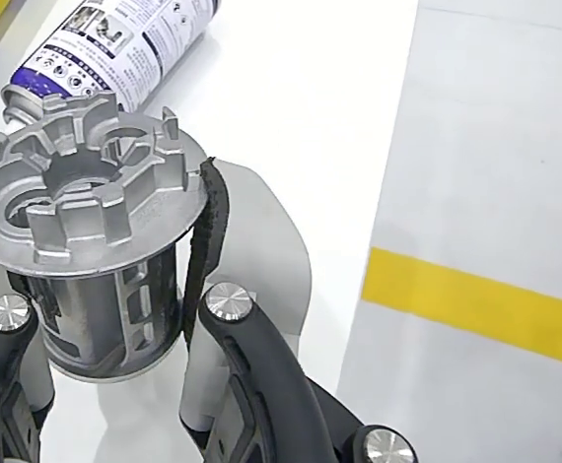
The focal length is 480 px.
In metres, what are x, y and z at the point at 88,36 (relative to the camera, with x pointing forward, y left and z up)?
(0.156, 0.070, 0.069)

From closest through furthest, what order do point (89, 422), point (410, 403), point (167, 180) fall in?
point (167, 180), point (89, 422), point (410, 403)

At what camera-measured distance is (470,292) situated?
0.892 metres

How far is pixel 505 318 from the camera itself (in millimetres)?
880

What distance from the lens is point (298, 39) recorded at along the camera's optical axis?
21.3 cm

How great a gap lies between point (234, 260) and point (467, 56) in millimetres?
1123

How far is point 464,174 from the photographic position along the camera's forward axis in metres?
0.971

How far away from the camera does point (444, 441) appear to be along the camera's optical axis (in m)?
0.805

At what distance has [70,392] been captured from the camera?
0.506 feet

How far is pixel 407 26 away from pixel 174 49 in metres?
0.104

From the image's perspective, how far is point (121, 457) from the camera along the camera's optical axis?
148mm

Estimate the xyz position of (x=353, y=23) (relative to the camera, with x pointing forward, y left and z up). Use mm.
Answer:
(217, -30, 91)

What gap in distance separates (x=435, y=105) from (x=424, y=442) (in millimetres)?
614

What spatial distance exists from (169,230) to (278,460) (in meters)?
0.041

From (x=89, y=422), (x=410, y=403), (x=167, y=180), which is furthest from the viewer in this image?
(x=410, y=403)

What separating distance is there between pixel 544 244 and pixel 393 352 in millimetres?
329

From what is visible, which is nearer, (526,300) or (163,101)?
(163,101)

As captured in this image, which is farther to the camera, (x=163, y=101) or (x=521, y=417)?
(x=521, y=417)

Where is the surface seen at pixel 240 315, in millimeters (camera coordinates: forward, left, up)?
(81, 8, -15)

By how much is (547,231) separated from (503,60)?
376mm

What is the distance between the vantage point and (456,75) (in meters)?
1.058

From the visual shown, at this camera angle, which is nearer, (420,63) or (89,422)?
(89,422)

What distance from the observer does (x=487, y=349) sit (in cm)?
85.9
